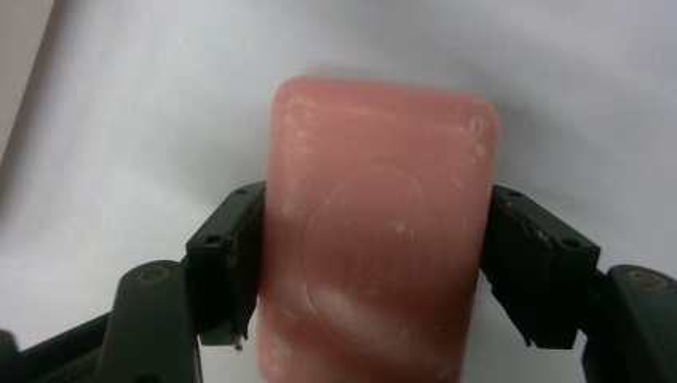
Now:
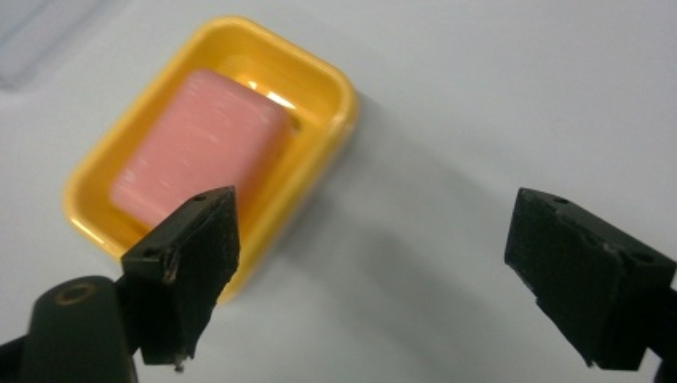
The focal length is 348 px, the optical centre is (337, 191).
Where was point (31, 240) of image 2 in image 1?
out of view
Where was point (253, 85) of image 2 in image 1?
out of view
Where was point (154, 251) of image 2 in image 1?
on the gripper
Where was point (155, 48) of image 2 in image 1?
out of view
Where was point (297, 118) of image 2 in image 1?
out of view
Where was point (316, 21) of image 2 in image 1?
out of view
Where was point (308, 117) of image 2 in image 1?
out of view
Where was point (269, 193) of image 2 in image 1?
out of view
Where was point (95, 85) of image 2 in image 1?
out of view
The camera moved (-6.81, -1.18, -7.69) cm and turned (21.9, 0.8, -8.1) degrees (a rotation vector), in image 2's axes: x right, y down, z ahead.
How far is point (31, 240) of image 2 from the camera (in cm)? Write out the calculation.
Same point in image 1: out of view, so can't triangulate
Depth ~ 18.5 cm
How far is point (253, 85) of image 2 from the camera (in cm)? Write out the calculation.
Same point in image 1: out of view, so can't triangulate
Depth ~ 19.5 cm
